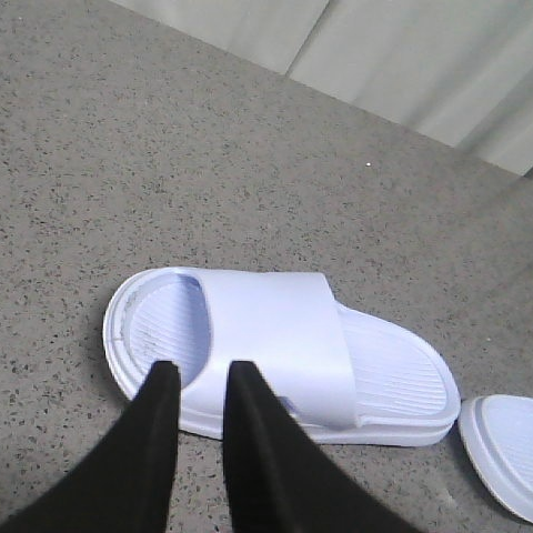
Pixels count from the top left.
Straight-line range from the fingertips to the slipper @ (376, 388): nine inches.
